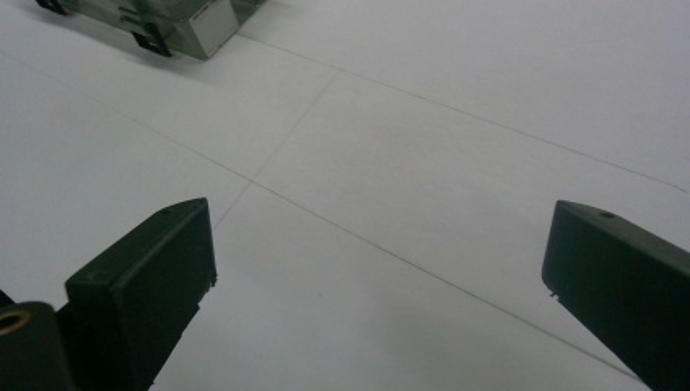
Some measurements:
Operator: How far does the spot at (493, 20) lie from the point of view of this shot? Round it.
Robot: 23 cm
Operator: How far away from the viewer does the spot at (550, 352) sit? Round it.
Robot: 14 cm
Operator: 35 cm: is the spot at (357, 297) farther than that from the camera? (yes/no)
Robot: No
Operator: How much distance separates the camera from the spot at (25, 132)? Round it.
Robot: 23 cm
